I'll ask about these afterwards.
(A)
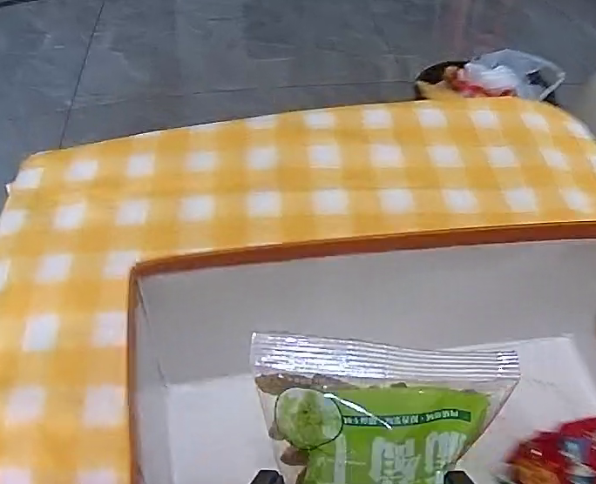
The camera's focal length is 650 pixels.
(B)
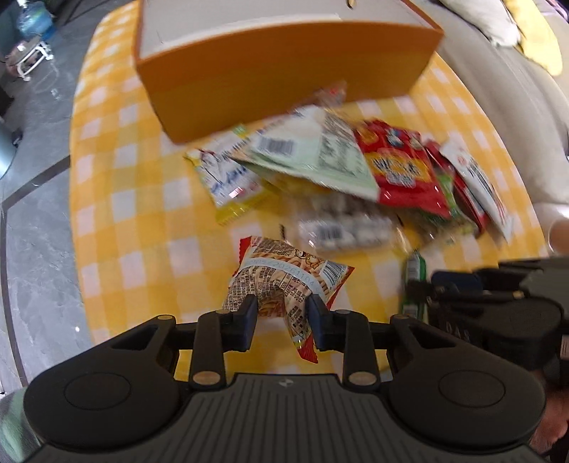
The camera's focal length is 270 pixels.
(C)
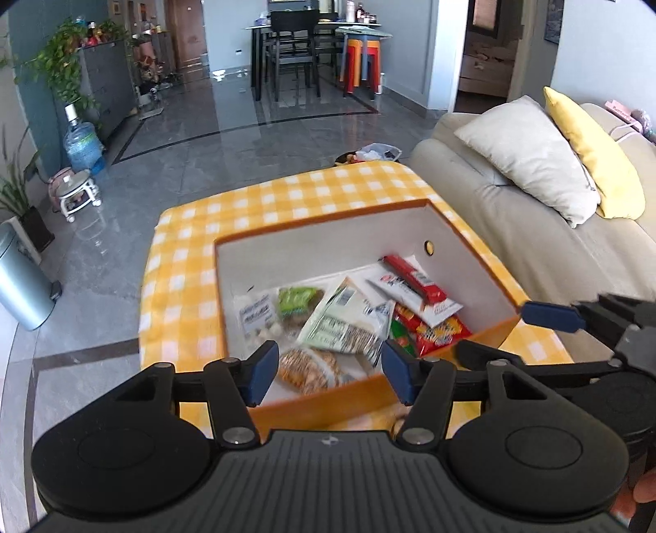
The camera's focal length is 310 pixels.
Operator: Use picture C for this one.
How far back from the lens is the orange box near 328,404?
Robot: Close to 245 mm.
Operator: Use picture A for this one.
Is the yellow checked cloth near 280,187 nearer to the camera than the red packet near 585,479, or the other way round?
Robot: It's the red packet.
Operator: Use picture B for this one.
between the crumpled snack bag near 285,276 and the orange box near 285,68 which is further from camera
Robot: The orange box.
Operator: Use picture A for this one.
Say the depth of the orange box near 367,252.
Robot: Maybe 354 mm.
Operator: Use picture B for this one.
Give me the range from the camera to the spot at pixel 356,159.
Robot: About 180 mm.
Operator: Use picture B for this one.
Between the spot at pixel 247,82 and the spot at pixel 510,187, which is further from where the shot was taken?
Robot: The spot at pixel 510,187 is further away.
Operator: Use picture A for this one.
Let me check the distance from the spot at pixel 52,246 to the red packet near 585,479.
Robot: They're about 430 mm apart.
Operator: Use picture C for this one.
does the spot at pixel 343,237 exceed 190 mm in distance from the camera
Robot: Yes.
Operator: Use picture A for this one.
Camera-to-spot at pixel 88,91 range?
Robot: The spot at pixel 88,91 sits about 1496 mm away.
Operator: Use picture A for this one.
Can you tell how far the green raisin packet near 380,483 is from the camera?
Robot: Looks like 136 mm.
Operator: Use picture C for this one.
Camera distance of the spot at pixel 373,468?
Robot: The spot at pixel 373,468 sits about 51 mm away.
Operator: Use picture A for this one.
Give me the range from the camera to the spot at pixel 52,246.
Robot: Approximately 509 mm.
